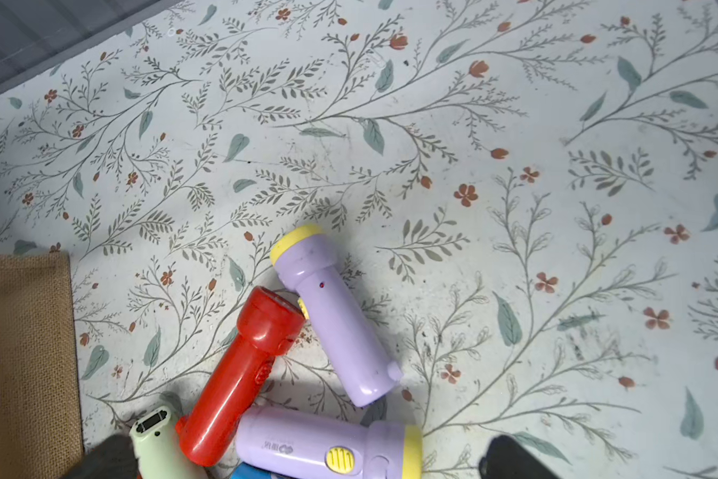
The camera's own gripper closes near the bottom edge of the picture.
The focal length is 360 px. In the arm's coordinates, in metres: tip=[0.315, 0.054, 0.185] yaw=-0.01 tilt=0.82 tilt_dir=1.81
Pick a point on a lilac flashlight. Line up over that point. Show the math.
Lilac flashlight: pixel (369, 372)
Going straight down, the gripper lands at: (378, 410)
Gap right in the image ≈ -0.001 m
Gap up in the image ≈ 0.024 m
Image right, in the arm's axes = (cos(yaw), sin(yaw)) = (cos(-0.01), sin(-0.01)) = (1.000, -0.010)
Image up, in the arm's axes = (-sin(yaw), cos(yaw)) = (0.010, 1.000)
Move = gap right * image right + gap up * image up = -0.001 * (1.000, -0.010) + 0.024 * (0.010, 1.000) = (-0.001, 0.024) m
Target = tip + move = (0.315, 0.054) + (-0.001, 0.024) = (0.314, 0.078) m
Length of the move = sqrt((-0.001)^2 + 0.024^2) = 0.024 m
Already lined up (within 0.02 m)? 0.024 >= 0.02, so no
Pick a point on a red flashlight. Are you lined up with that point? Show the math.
Red flashlight: pixel (270, 320)
Going straight down, the gripper lands at: (378, 410)
Gap right in the image ≈ -0.069 m
Gap up in the image ≈ 0.055 m
Image right, in the arm's axes = (cos(yaw), sin(yaw)) = (cos(-0.01), sin(-0.01)) = (1.000, -0.010)
Image up, in the arm's axes = (-sin(yaw), cos(yaw)) = (0.010, 1.000)
Move = gap right * image right + gap up * image up = -0.069 * (1.000, -0.010) + 0.055 * (0.010, 1.000) = (-0.068, 0.056) m
Target = tip + move = (0.315, 0.054) + (-0.068, 0.056) = (0.247, 0.110) m
Length of the move = sqrt((-0.068)^2 + 0.056^2) = 0.088 m
Lined up (within 0.02 m)? 0.088 >= 0.02, so no
